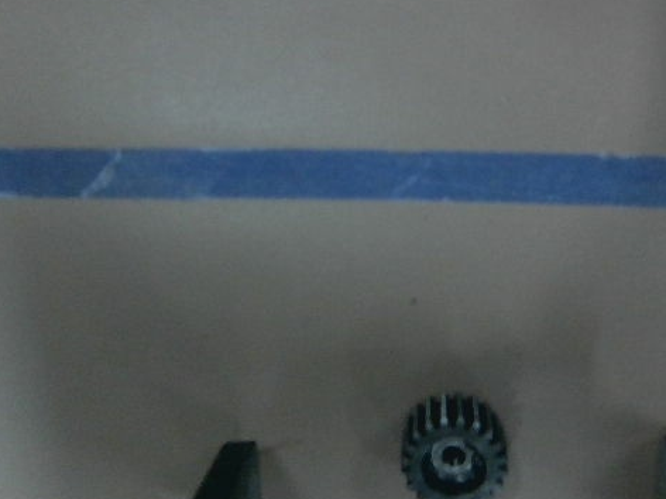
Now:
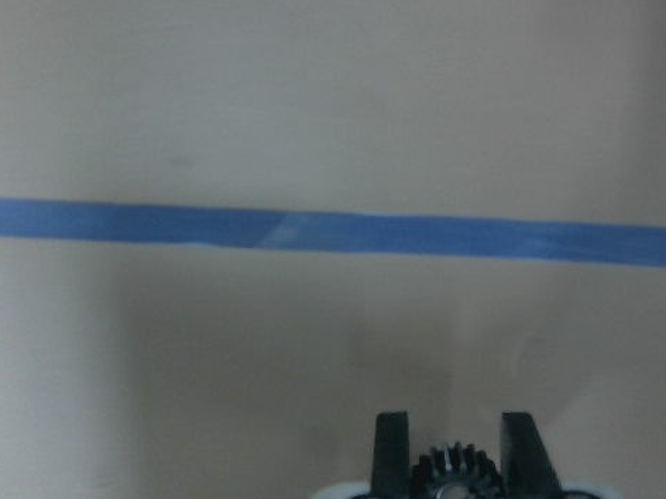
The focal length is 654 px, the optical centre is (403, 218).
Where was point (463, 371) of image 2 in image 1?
[340, 339]
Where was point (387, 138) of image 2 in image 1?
[225, 55]
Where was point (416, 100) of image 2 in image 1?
[257, 5]
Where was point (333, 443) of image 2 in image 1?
[194, 429]
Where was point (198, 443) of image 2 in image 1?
[36, 432]
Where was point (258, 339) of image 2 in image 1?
[93, 307]
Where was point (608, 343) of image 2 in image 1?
[512, 300]
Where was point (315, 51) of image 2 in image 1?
out of view
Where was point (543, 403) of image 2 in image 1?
[439, 375]
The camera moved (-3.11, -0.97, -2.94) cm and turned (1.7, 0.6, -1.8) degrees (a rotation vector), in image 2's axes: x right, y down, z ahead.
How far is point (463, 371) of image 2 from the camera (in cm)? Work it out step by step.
Match in image 1: (340, 339)
Lens distortion: small
With the camera's turn undone = (340, 339) rotated by (-1.7, -0.6, 1.8) degrees = (329, 357)
Shift in x = 329 - 463 = -134 px
Pixels from centre = 329 - 403 = -74 px
Depth = (focal length * move right - pixels from centre * move ahead) / shift = (654 * (-3.11) - (-74) * (-2.94)) / (-134) = (-2033.94 - 217.56) / (-134) = -2251.5 / (-134) = 16.8 cm
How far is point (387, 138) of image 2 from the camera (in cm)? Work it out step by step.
Match in image 1: (225, 55)
Lens distortion: small
With the camera's turn undone = (225, 55) rotated by (-1.7, -0.6, 1.8) degrees = (224, 69)
Shift in x = 224 - 387 = -163 px
Pixels from centre = 224 - 403 = -179 px
Depth = (focal length * move right - pixels from centre * move ahead) / shift = (654 * (-3.11) - (-179) * (-2.94)) / (-163) = (-2033.94 - 526.26) / (-163) = -2560.2 / (-163) = 15.7 cm
